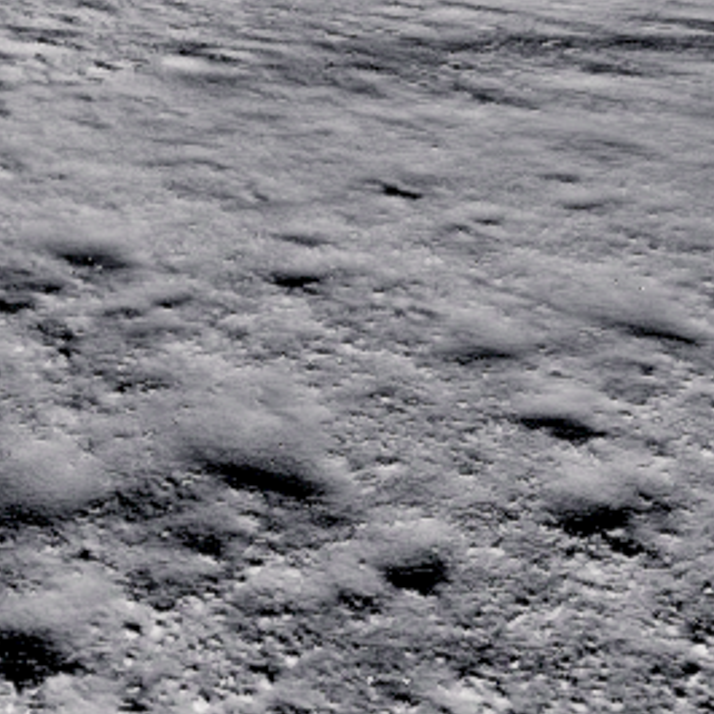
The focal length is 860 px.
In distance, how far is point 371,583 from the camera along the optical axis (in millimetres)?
5558

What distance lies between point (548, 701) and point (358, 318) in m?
4.21

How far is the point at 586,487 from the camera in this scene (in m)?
6.36

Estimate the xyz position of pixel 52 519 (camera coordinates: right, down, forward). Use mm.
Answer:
(-2051, 1051, 5944)

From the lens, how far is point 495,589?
5552mm

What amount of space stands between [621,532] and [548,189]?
643cm

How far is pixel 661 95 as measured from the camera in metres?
15.6

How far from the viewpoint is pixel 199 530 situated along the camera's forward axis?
5.90m

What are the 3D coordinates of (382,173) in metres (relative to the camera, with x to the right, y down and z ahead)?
(0.36, -2.62, 11.78)

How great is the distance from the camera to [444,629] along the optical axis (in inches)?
208

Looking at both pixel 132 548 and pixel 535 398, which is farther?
pixel 535 398

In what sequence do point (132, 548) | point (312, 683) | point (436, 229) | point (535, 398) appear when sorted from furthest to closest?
point (436, 229)
point (535, 398)
point (132, 548)
point (312, 683)

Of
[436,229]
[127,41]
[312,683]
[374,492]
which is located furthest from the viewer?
[127,41]

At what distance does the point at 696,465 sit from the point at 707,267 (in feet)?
11.9

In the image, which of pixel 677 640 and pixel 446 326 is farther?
pixel 446 326

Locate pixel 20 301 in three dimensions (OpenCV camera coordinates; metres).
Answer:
(-3.34, -0.59, 8.46)

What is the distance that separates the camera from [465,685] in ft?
16.3

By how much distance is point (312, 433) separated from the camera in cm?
681

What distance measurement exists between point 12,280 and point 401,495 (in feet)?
16.4

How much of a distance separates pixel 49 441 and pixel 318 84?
36.0 ft

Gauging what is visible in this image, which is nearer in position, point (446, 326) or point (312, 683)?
point (312, 683)

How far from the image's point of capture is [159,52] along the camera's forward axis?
17.5 metres

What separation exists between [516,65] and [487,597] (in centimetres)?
1434
